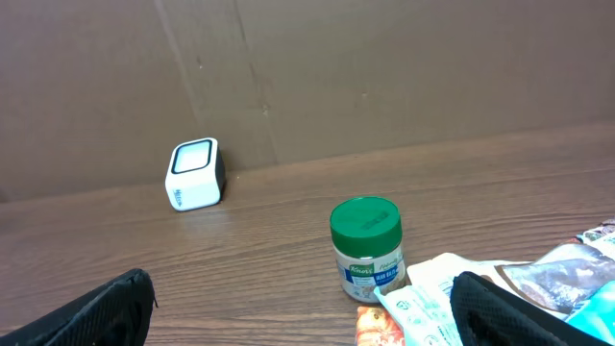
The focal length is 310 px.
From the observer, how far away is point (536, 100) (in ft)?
1.734

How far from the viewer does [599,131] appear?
0.495m

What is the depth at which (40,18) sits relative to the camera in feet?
1.905

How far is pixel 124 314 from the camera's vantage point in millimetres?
80

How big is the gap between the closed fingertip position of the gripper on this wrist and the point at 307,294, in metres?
0.247

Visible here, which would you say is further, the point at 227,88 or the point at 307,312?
the point at 227,88

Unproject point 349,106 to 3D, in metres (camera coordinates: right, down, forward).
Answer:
(0.082, -0.121, 0.576)

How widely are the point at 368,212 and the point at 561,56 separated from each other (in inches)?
18.30

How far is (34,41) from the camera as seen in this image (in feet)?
1.982

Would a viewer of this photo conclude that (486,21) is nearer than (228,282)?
No

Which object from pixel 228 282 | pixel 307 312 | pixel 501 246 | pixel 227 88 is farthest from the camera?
pixel 227 88

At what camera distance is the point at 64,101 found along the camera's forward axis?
65.6 centimetres

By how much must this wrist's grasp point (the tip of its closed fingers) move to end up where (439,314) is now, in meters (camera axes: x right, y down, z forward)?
(0.101, 0.072, 0.136)

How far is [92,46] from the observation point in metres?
0.591

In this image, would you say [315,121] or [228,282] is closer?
[228,282]

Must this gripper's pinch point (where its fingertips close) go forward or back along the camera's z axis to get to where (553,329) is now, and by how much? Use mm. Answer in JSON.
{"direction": "back", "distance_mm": 35}

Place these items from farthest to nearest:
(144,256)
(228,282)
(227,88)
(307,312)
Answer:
(227,88) > (144,256) > (228,282) > (307,312)

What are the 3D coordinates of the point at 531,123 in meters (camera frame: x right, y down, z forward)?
(0.402, -0.085, 0.547)

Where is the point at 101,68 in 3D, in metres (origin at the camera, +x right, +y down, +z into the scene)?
(-0.401, -0.203, 0.610)

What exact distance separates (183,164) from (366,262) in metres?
0.403

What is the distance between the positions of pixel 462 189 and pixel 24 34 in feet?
2.734

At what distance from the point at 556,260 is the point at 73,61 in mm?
816

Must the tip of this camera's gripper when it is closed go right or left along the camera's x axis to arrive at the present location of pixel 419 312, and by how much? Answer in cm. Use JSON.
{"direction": "right", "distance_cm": 8.7}

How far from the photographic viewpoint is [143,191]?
66.7cm

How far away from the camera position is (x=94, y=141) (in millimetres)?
692

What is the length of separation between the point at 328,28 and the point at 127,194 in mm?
537

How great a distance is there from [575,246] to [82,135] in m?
0.860
